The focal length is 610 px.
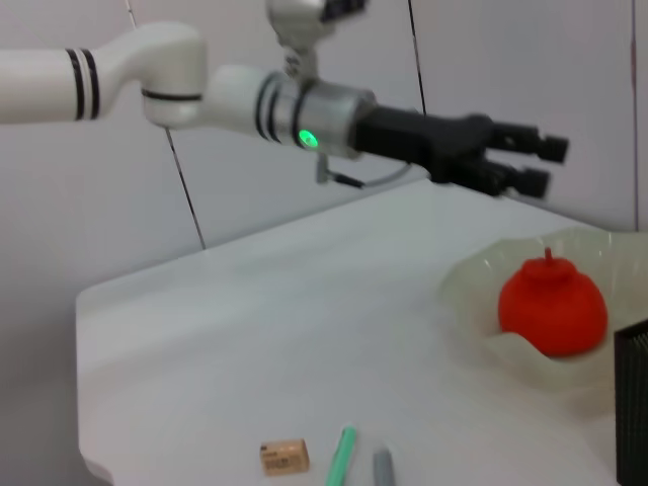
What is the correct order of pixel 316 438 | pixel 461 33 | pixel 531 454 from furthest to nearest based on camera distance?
1. pixel 461 33
2. pixel 316 438
3. pixel 531 454

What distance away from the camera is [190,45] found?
19.76 inches

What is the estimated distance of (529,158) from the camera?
0.813 m

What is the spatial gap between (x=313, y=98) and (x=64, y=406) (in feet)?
2.222

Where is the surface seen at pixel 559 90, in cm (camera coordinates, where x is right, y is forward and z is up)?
(26.9, 72.7, 18.1)

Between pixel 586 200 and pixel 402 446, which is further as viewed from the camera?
pixel 586 200

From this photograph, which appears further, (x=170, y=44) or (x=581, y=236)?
(x=581, y=236)

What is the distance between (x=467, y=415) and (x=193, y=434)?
22.3 cm

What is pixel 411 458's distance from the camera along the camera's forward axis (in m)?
0.437

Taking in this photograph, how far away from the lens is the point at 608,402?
1.478ft

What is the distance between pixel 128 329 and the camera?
2.368 feet

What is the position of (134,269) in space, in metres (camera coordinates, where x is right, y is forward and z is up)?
(-0.288, 0.902, -0.037)

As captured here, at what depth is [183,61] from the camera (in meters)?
0.503

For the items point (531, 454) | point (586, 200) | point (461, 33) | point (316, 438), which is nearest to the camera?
point (531, 454)

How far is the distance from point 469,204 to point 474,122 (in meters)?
0.413

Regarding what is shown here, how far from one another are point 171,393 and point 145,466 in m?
0.095

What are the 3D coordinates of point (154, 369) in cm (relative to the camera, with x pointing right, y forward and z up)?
(-17.9, 62.5, -12.7)

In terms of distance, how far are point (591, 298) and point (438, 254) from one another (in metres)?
0.258

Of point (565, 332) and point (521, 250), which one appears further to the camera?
point (521, 250)

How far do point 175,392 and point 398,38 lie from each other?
63.6 cm

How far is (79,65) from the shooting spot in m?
0.468

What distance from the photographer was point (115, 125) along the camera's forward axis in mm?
839

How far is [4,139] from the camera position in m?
0.795
